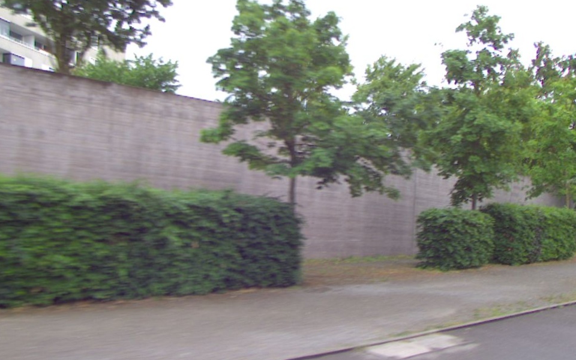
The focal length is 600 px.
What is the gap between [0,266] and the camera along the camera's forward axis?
786cm

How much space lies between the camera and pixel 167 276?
972 centimetres

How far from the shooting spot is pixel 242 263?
431 inches

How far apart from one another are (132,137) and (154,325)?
8.40 metres

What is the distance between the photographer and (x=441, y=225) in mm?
16432

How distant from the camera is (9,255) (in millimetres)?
7899

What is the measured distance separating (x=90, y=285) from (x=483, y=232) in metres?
12.1

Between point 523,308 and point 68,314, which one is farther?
point 523,308

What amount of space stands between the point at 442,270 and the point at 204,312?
9.13 m

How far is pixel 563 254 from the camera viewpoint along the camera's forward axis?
71.0ft

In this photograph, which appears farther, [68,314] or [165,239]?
[165,239]

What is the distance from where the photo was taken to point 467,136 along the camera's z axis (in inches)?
762

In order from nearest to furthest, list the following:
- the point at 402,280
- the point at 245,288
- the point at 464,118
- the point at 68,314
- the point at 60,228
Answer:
1. the point at 68,314
2. the point at 60,228
3. the point at 245,288
4. the point at 402,280
5. the point at 464,118

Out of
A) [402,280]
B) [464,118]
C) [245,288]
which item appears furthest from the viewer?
[464,118]

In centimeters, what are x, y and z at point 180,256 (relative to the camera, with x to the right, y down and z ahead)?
(-182, 124, 992)

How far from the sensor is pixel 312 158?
11.2 meters

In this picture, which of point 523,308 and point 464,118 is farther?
point 464,118

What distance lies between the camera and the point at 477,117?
57.1 ft

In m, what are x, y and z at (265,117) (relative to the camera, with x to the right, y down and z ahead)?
(-0.53, -1.35, 13.89)

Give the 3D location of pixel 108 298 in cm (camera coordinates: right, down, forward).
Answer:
(-283, 179, 909)

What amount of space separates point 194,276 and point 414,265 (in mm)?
8704

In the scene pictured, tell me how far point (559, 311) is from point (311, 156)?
197 inches

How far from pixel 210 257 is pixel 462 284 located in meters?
5.97
